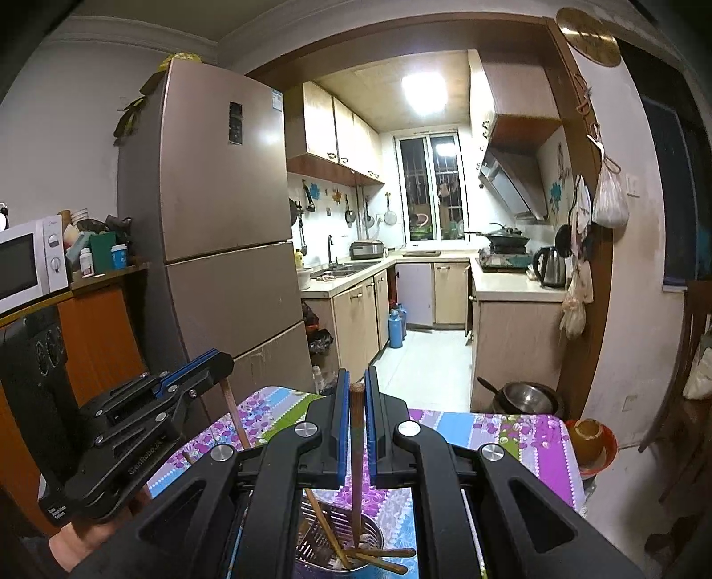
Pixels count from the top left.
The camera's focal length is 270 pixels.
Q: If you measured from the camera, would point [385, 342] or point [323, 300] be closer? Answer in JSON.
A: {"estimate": "point [323, 300]"}
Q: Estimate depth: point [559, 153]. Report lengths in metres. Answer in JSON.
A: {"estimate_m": 1.02}
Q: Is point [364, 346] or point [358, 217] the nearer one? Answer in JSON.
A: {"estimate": "point [364, 346]"}
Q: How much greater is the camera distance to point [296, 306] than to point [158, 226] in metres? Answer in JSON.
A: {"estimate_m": 0.53}
